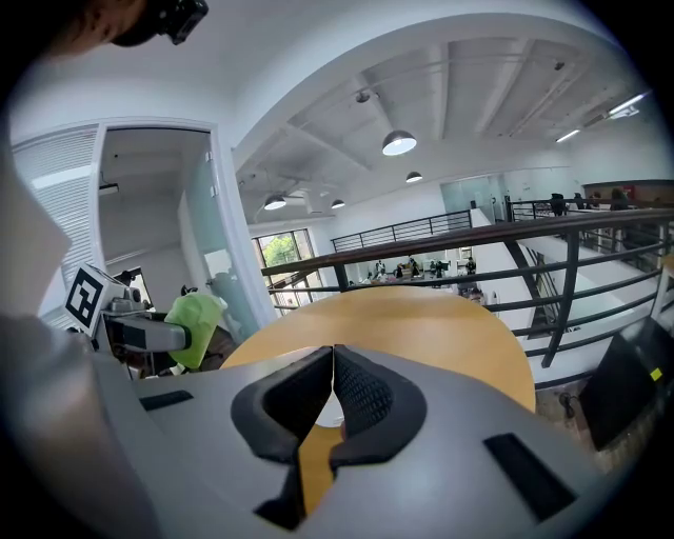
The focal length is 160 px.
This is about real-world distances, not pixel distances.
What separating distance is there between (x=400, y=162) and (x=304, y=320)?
6515mm

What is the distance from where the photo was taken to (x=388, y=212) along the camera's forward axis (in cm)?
620.7

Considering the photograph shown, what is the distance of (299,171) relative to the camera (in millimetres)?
4529

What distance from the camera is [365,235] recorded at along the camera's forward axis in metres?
6.843

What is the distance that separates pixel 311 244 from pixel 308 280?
1522mm

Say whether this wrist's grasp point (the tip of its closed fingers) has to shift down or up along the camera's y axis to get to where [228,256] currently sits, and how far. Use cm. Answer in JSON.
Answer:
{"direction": "up", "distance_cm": 13.5}

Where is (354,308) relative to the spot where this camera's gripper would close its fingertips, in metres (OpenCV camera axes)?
(0.090, 0.151, 0.630)

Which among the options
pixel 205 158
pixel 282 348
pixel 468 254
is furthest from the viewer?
pixel 468 254

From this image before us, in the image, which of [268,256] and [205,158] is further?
[268,256]

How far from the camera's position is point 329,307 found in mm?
820

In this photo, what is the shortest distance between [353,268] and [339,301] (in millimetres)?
6041

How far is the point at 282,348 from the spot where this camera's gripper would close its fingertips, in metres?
0.556

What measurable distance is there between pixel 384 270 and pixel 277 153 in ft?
18.504

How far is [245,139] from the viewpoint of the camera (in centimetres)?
107.2

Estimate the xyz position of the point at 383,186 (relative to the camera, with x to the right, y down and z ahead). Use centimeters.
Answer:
(187.1, -315.0, 580.7)

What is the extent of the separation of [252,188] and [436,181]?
636.9 cm

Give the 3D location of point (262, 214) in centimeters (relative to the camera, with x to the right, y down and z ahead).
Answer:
(-222.1, -155.8, 440.6)

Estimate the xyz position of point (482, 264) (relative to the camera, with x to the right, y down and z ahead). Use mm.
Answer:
(4451, -38, 3846)

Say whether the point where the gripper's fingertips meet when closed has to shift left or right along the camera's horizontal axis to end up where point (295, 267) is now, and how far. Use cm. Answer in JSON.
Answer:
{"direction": "left", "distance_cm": 31.8}

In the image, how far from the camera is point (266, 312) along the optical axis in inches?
50.81

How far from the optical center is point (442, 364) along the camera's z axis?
0.309m

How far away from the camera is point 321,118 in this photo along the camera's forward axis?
8.872 feet

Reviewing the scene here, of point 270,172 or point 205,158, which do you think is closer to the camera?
point 205,158

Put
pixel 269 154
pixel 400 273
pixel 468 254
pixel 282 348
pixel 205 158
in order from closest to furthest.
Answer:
1. pixel 282 348
2. pixel 205 158
3. pixel 269 154
4. pixel 468 254
5. pixel 400 273

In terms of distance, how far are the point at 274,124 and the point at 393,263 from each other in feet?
20.782

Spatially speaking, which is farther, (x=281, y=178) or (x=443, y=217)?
(x=443, y=217)

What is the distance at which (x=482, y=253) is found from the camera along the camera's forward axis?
149.98 inches
